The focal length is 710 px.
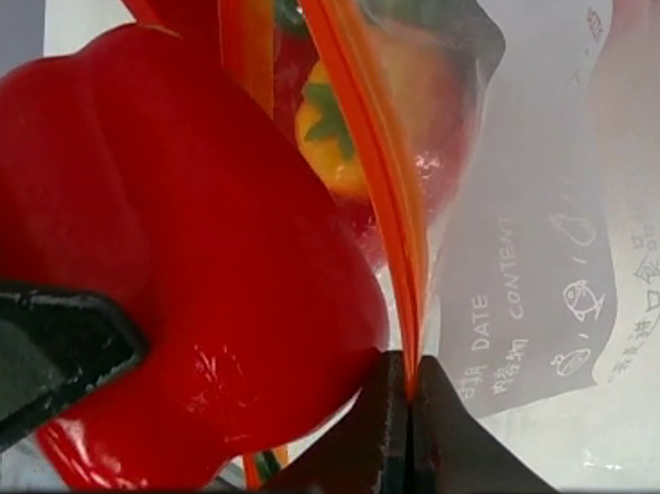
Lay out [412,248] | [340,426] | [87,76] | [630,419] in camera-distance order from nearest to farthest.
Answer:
[340,426]
[412,248]
[87,76]
[630,419]

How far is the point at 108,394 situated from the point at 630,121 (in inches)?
9.81

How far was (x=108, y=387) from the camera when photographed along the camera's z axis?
0.13 meters

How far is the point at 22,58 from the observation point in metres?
0.58

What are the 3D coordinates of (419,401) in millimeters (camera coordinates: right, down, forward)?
(15, 25, 112)

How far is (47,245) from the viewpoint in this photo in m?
0.14

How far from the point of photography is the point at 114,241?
0.441 ft

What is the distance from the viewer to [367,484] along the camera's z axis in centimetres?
8.0

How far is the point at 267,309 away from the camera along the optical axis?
128 millimetres

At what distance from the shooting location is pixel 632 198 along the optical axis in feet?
0.97

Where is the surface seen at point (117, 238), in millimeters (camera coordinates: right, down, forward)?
(-38, -1, 135)

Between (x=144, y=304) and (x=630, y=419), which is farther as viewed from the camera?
(x=630, y=419)

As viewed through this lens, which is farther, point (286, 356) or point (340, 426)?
point (286, 356)

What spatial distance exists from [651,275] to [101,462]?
24.8 centimetres

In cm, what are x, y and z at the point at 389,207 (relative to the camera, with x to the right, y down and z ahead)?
(1.1, -0.7, 12.6)

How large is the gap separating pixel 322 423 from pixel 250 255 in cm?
3.4

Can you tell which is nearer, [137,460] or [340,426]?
[340,426]

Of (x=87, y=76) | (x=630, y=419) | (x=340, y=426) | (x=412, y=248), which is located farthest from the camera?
(x=630, y=419)

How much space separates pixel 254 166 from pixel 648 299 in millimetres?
226

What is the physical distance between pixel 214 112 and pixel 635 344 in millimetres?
238

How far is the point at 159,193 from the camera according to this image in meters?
0.14

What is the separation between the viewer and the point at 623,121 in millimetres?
295

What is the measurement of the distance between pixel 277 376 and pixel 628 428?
243mm
